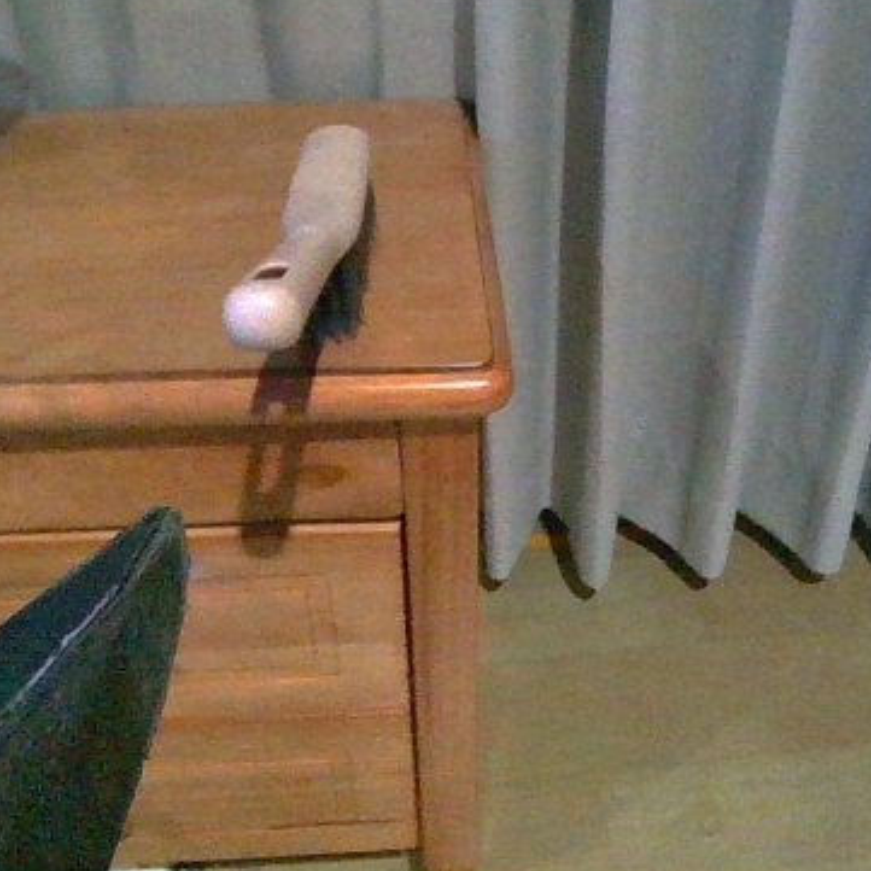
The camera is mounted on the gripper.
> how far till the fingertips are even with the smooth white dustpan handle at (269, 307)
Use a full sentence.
Only counting the approach direction, the smooth white dustpan handle at (269, 307) is forward of the fingertip plane by 22.5 centimeters.
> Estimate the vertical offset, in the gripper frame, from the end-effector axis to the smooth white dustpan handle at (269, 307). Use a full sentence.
For the arm to point straight at the smooth white dustpan handle at (269, 307), its up/down shift in the tool frame is 9.5 centimeters down.
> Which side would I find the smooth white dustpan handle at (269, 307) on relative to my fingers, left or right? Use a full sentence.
In this image, the smooth white dustpan handle at (269, 307) sits on the gripper's left.
